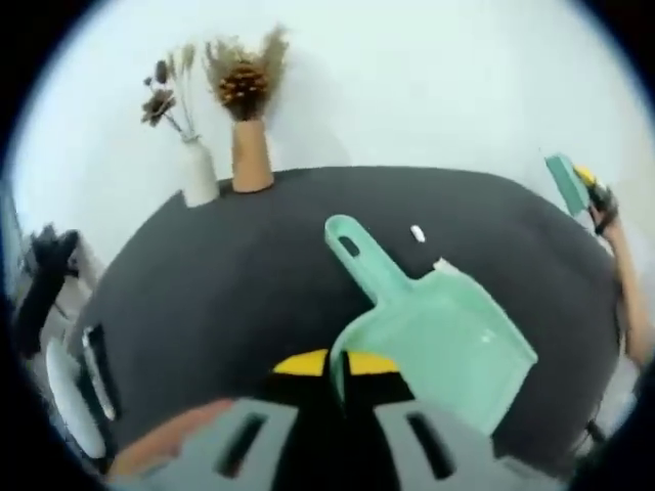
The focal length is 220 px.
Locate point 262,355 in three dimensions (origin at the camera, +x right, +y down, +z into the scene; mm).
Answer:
(-53, 76, 131)

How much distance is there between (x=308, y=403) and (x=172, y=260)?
0.828 ft

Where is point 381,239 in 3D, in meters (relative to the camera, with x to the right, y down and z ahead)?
(0.052, -0.010, 0.253)

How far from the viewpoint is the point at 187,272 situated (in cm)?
19.8

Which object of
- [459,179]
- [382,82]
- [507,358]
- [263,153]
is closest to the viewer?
[507,358]

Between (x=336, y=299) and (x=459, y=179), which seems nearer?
(x=336, y=299)

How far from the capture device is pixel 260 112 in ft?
1.08

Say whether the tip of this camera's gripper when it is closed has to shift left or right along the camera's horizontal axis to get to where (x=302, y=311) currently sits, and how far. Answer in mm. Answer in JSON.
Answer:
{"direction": "left", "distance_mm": 26}

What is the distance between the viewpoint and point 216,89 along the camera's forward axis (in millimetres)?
264

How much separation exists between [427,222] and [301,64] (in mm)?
463

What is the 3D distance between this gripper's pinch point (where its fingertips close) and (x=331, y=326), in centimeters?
3.2

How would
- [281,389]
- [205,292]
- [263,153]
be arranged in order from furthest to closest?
[263,153]
[205,292]
[281,389]

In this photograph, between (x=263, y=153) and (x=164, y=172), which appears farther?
(x=164, y=172)

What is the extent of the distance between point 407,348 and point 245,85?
16.26 inches

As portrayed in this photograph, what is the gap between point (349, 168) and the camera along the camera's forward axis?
52.9 cm

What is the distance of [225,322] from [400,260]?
0.591 feet

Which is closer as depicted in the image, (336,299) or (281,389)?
(281,389)

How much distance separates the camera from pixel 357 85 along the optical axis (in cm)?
42.6

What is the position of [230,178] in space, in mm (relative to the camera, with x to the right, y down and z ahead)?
(-276, -180, 488)

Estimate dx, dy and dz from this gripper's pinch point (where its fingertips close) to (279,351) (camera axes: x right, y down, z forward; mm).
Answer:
(-38, 23, 11)

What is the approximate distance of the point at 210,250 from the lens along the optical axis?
0.23 meters

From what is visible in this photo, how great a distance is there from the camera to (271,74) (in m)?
0.30

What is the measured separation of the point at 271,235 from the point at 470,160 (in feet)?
2.33

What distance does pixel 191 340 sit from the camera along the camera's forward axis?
13.2 cm

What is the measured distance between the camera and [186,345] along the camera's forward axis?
0.13 m

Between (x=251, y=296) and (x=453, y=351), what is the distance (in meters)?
0.17

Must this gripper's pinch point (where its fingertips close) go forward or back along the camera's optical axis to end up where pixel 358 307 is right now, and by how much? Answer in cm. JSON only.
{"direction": "forward", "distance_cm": 4.5}
